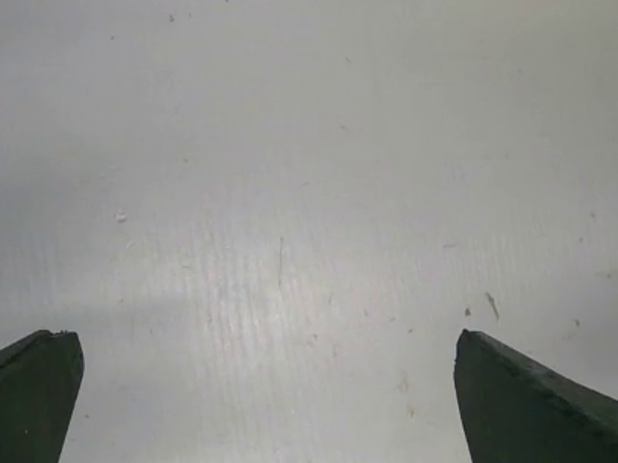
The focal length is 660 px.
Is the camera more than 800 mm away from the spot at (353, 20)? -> no
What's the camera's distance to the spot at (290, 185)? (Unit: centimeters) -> 31.6 cm
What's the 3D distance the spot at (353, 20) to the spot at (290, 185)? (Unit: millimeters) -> 93 mm
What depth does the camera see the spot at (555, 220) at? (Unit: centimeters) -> 36.7 cm
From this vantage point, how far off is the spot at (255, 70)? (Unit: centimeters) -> 31.7 cm
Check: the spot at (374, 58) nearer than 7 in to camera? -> no
